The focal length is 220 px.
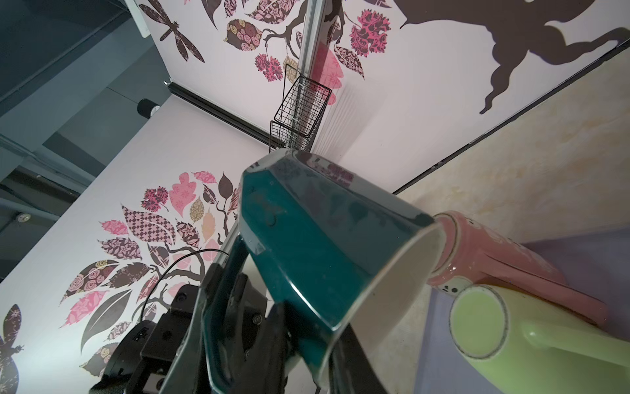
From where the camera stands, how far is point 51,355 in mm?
599

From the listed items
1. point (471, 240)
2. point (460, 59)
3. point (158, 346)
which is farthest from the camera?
point (460, 59)

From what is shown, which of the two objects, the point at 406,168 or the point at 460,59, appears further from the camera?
the point at 406,168

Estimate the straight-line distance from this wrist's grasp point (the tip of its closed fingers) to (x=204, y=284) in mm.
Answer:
67

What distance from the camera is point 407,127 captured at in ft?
1.91

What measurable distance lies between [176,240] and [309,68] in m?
0.66

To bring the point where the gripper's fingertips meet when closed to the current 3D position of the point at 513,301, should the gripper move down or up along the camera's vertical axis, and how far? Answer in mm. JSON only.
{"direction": "down", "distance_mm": 32}

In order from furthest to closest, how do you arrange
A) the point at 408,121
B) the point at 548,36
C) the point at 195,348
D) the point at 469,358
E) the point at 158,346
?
the point at 408,121 → the point at 548,36 → the point at 469,358 → the point at 158,346 → the point at 195,348

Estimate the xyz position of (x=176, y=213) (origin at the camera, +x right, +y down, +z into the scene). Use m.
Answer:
(-0.456, 0.077, 0.771)

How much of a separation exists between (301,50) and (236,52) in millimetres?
223

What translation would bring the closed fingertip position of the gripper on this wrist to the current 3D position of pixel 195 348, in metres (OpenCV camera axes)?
(-0.067, 0.037, 0.035)

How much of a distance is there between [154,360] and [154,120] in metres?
0.92

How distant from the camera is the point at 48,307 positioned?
0.63m

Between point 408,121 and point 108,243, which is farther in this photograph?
point 108,243

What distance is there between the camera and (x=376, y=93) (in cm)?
55.4

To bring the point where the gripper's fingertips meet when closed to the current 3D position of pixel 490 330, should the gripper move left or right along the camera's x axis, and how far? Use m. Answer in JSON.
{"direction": "right", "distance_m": 0.144}

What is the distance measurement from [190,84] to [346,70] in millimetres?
657

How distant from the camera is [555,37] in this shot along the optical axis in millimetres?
328

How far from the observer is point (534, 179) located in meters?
0.31

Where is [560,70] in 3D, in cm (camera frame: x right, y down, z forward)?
(40.3, -17.6, 34.8)

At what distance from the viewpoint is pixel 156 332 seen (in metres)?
0.17

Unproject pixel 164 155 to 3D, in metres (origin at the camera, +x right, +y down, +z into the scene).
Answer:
(-0.531, -0.117, 0.823)

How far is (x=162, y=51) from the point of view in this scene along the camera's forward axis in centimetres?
79.5

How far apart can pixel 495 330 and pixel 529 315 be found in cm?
2.5

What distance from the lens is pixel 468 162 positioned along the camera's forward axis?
18.73 inches

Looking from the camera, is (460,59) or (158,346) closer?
(158,346)

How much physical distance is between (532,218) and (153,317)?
90.8 centimetres
